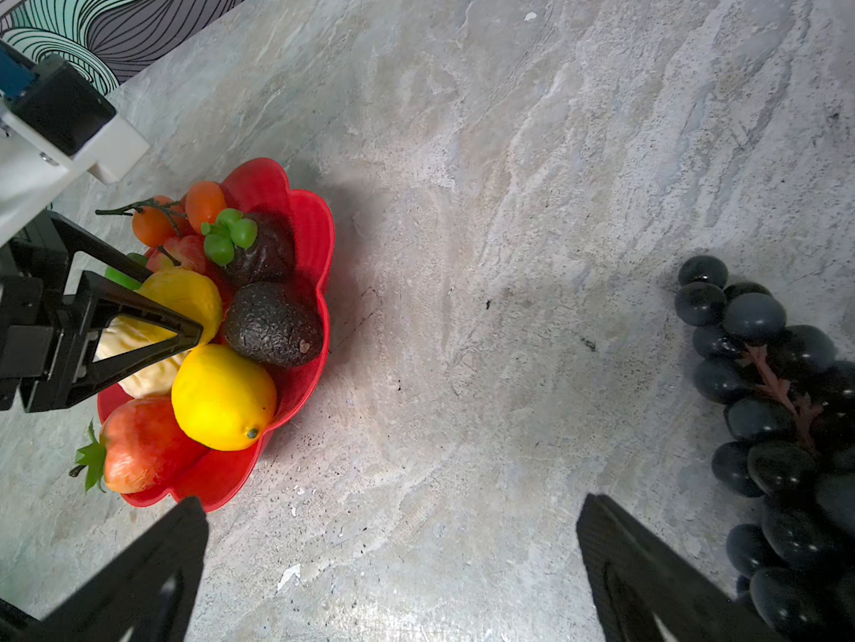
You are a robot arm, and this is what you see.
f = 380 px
Which half of the picture would contain the avocado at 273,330, right or left, after a flip that keeps the left and right edges where they are?
=> Left.
If the robot kept only the right half of the image, would the yellow fruit at 225,388 still be visible?
=> No.
Is 'go left' good advice for getting the gripper to the avocado, judging by the camera view?
=> Yes.
To approach the yellow fruit at 225,388 from its side facing toward the gripper, should you come in from the left or right, in the camera's view?
=> Right.
